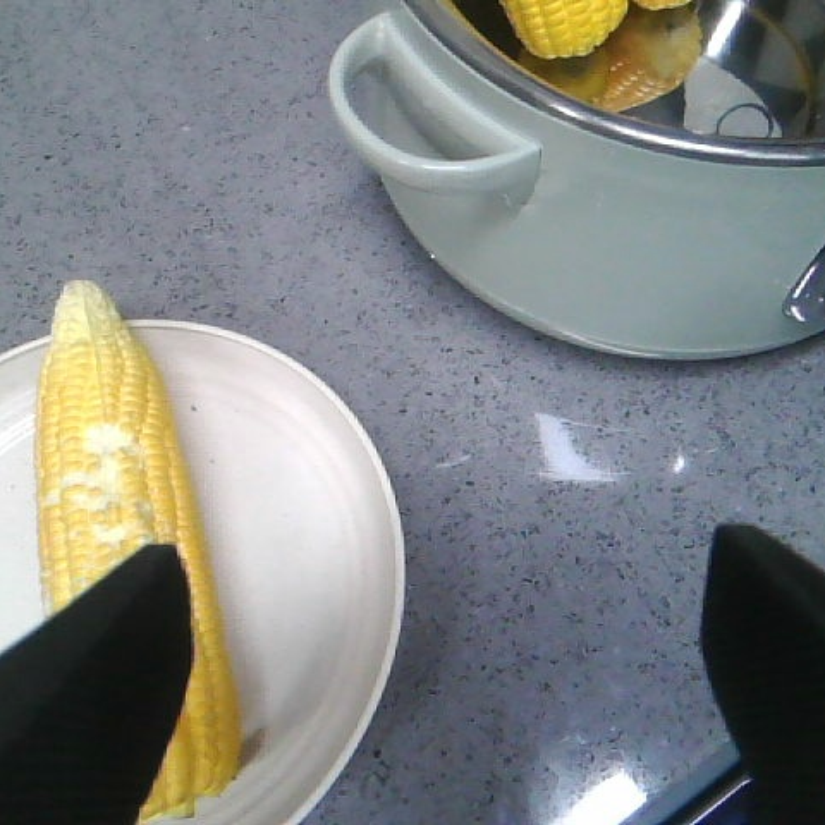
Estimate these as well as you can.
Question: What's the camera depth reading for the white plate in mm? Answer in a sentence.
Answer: I'd say 319 mm.

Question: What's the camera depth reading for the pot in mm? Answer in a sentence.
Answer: I'd say 252 mm.

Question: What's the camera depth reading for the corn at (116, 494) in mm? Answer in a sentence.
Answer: I'd say 273 mm.

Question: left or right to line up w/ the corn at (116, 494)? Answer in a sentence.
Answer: I'd say left.

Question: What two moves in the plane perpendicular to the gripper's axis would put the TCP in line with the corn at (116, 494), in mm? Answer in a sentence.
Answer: Move 104 mm to the left and 64 mm down.

